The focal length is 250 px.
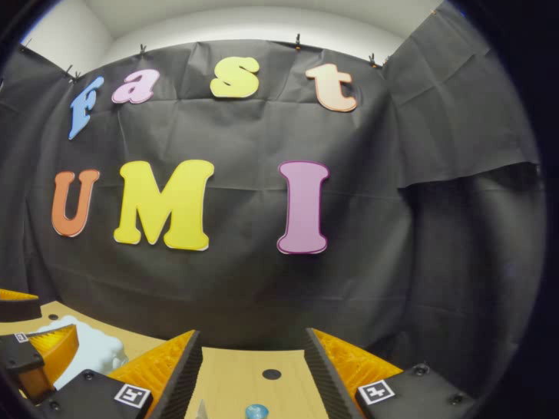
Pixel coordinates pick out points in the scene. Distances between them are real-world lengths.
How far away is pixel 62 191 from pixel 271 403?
1097 mm

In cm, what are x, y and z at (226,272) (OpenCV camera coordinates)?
(-16.5, 22.3, 75.7)

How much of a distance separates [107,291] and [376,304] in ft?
3.22

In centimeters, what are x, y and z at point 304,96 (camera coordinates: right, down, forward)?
(10.7, -49.6, 88.5)

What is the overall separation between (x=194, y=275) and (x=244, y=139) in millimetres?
540

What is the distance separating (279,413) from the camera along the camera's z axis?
40.3 cm

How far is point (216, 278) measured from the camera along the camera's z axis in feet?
2.47

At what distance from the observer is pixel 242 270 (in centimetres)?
76.2

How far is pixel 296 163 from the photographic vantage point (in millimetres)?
822

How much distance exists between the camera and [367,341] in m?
0.80

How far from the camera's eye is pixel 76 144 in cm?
76.7

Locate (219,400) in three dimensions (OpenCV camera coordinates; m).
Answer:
(-0.130, 0.522, 0.433)

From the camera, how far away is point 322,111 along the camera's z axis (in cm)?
87.9

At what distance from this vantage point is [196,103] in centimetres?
82.4

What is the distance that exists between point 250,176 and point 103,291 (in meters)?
0.71

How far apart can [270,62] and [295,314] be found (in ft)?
3.61

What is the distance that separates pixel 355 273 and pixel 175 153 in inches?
30.15

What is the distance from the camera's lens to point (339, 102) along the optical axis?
90.4 centimetres
